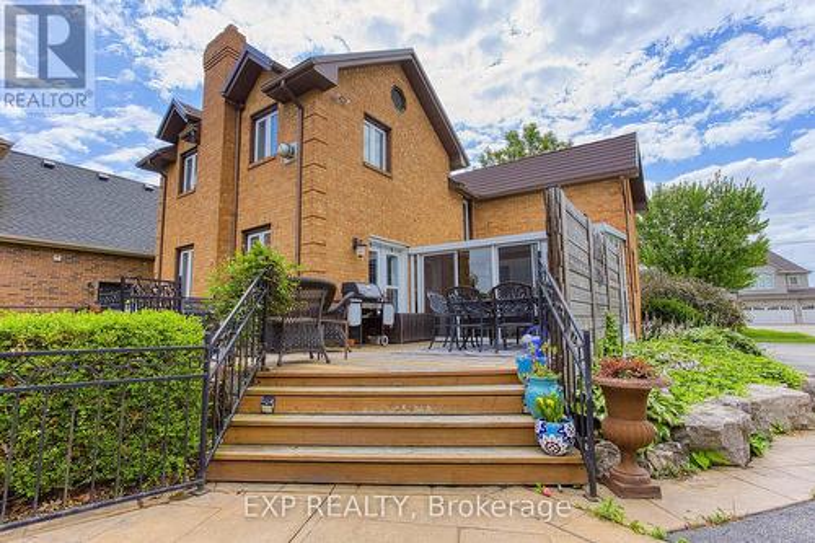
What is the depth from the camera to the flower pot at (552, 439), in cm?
289.1
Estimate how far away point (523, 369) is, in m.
3.539
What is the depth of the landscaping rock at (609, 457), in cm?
293.8
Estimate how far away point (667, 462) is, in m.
3.102
